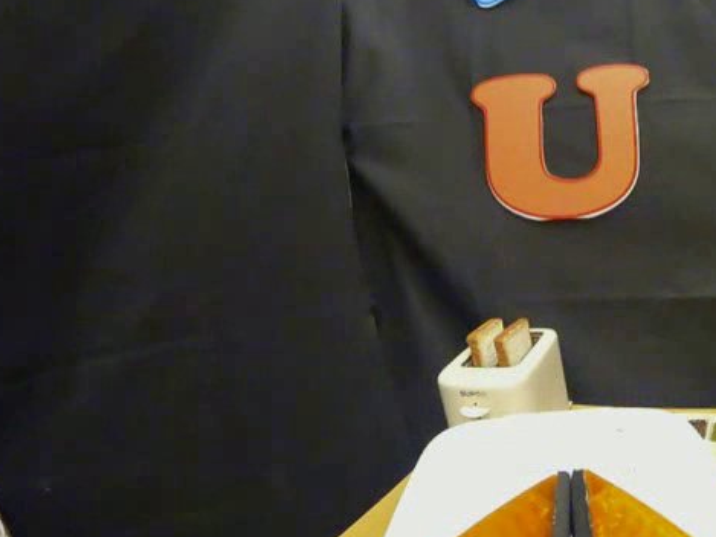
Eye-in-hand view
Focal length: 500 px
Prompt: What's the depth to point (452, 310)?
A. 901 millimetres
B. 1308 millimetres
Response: A

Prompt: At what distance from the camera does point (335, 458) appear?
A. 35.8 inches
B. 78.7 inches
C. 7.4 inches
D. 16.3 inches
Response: A

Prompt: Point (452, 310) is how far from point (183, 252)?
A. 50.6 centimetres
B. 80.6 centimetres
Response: A

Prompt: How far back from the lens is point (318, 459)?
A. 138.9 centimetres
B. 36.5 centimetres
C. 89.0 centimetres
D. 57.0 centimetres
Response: C

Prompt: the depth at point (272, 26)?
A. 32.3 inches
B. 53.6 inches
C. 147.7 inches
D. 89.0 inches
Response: A

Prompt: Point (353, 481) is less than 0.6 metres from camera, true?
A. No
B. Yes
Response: A

